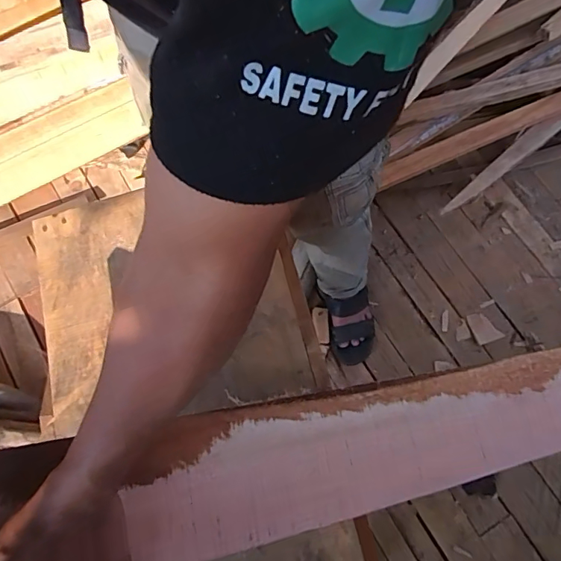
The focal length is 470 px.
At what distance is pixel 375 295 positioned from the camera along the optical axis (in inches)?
46.82

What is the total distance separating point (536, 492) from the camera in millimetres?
1049

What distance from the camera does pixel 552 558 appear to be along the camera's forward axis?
100.6 centimetres

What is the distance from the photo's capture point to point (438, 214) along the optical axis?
1.242 meters

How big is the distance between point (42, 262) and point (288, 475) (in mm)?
393

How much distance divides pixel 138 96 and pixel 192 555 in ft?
1.957

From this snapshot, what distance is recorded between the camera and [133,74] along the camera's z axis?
2.143 ft

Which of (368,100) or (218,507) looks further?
(218,507)

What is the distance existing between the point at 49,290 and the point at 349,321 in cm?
73.8

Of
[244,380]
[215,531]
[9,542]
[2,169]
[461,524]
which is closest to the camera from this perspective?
[9,542]

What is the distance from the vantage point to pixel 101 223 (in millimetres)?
599

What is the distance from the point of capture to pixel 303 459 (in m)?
0.460

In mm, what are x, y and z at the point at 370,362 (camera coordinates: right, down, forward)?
(217, 199, 1141)

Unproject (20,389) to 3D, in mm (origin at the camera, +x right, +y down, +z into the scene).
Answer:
(-601, 252, 1090)

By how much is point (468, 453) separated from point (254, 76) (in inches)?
19.90

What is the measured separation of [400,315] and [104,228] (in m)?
0.796

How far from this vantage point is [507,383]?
59.6cm

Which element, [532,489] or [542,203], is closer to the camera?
[532,489]

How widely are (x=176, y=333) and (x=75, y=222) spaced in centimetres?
42.5

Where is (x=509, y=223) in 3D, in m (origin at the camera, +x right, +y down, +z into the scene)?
(0.599, -0.149, 1.232)

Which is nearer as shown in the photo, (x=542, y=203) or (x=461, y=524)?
(x=461, y=524)

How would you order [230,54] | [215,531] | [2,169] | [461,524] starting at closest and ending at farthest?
[230,54]
[215,531]
[461,524]
[2,169]

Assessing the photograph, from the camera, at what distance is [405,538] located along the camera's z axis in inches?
40.47
